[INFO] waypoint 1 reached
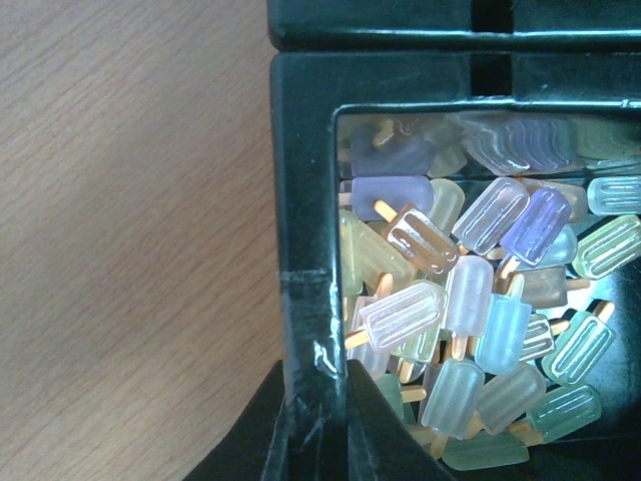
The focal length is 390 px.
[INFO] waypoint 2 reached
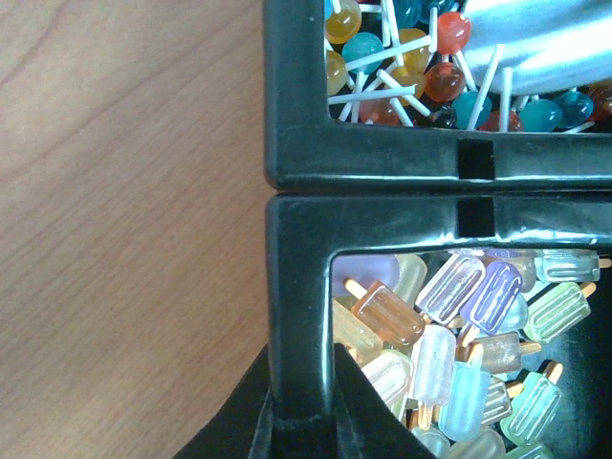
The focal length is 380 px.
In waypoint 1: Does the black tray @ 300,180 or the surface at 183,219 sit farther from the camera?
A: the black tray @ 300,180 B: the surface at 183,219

B

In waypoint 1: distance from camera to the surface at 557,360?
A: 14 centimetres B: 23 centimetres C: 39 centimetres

A

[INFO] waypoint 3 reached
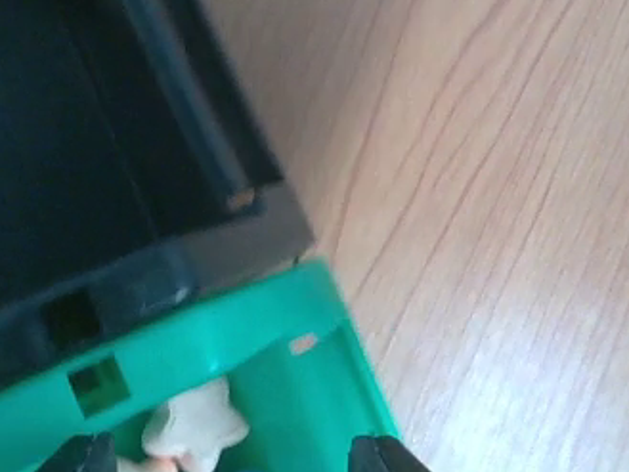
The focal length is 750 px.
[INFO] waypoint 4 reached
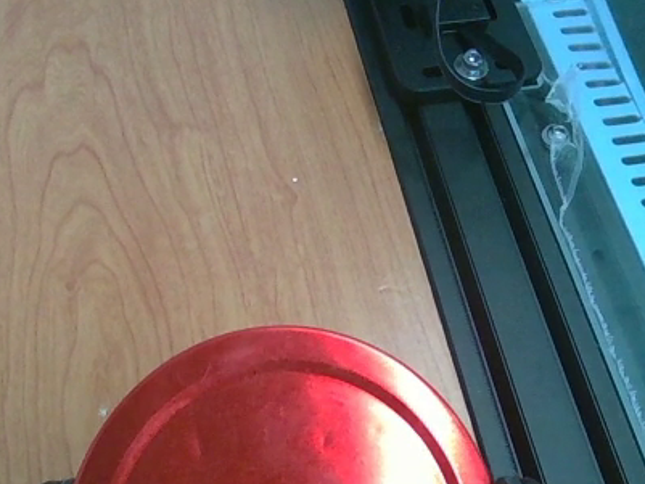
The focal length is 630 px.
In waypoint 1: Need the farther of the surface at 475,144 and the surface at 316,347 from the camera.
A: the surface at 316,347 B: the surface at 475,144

B

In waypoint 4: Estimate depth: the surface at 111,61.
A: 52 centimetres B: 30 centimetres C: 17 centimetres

B

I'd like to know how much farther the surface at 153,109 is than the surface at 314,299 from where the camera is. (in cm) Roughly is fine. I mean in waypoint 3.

3 centimetres

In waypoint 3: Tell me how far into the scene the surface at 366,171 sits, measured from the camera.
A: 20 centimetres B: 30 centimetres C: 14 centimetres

A

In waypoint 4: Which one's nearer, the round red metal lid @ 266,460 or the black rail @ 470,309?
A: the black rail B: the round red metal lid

B

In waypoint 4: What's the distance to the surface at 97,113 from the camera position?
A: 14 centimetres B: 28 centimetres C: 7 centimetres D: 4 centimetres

B

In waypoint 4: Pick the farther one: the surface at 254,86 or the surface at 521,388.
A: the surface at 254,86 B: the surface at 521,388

A

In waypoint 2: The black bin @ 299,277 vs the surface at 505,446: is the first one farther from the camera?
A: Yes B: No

B

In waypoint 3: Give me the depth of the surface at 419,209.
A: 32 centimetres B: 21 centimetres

B

